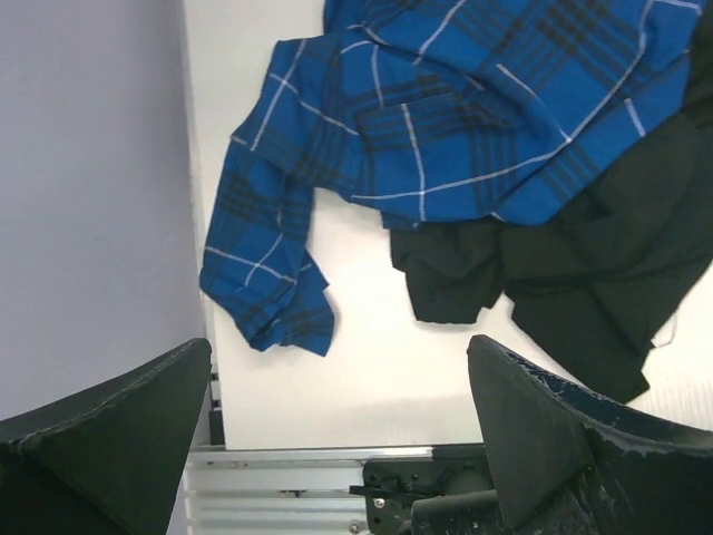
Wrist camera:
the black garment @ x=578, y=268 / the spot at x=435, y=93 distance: 0.178 m
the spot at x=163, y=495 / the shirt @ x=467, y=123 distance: 0.325 m
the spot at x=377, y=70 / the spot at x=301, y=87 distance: 0.082 m
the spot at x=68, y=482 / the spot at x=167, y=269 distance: 0.415 m
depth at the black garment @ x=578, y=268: 0.341 m
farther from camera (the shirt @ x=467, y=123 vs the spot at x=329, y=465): The spot at x=329, y=465
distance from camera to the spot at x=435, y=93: 0.339 m
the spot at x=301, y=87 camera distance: 0.398 m
